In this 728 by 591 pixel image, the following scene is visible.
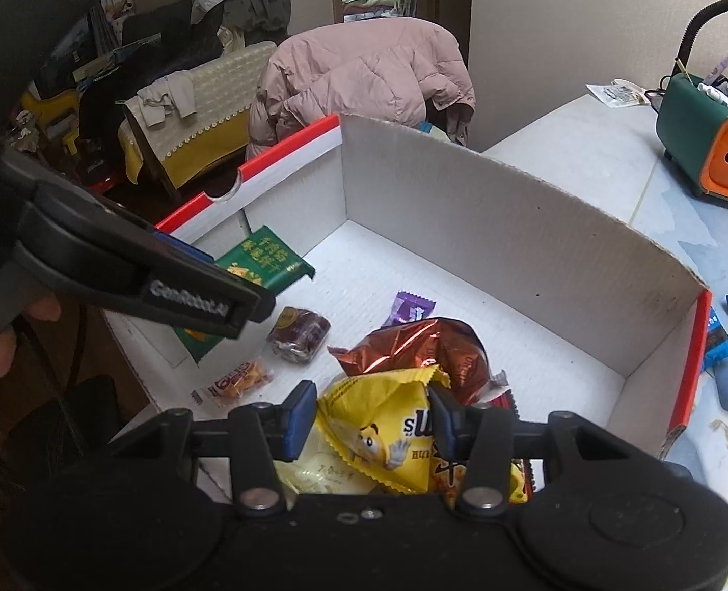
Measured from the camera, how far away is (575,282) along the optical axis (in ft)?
0.705

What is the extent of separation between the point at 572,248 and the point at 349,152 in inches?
6.98

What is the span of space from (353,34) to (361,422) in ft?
3.095

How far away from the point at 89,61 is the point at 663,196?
4.661 m

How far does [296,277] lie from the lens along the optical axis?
207 millimetres

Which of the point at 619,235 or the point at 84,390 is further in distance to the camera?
the point at 84,390

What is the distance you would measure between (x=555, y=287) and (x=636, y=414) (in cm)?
10.1

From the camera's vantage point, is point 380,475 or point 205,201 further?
point 205,201

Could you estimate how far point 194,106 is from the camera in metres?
1.278

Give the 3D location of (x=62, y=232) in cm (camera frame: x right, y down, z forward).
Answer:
(-6.9, -1.5, 6.5)

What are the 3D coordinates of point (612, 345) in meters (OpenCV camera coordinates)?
(0.170, 0.034, 0.219)

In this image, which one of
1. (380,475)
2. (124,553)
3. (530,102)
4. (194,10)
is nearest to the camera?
(124,553)

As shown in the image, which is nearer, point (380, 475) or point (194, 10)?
point (380, 475)

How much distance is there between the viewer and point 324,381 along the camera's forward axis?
24.5cm

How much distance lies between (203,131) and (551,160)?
1.458 metres

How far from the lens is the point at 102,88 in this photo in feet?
4.722

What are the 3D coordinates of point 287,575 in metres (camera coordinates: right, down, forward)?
(-0.011, 0.037, 0.040)

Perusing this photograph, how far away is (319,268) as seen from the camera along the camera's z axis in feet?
1.008

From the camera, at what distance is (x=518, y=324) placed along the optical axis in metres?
0.261

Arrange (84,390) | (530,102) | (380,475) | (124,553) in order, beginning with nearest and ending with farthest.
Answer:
(124,553), (380,475), (84,390), (530,102)

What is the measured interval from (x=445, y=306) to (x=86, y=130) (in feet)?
7.780

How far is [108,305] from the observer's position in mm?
83

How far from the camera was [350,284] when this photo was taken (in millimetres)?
295
